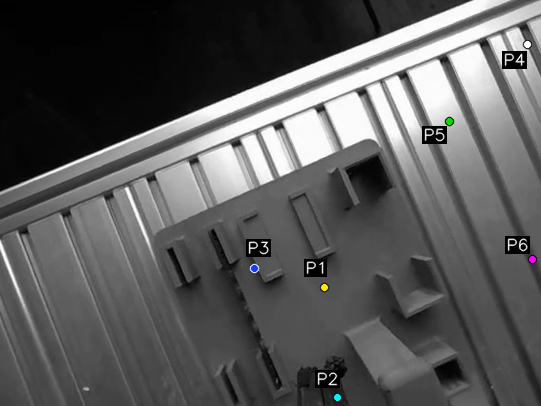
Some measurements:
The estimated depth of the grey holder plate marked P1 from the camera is 35.5 centimetres.
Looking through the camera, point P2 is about 14.1 centimetres away.
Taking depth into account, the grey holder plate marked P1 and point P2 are 21.5 centimetres apart.
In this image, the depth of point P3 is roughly 35.8 centimetres.
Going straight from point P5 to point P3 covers 21.3 centimetres.
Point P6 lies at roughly 35.8 centimetres from the camera.
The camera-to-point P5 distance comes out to 36.7 centimetres.
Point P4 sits 37.3 centimetres from the camera.
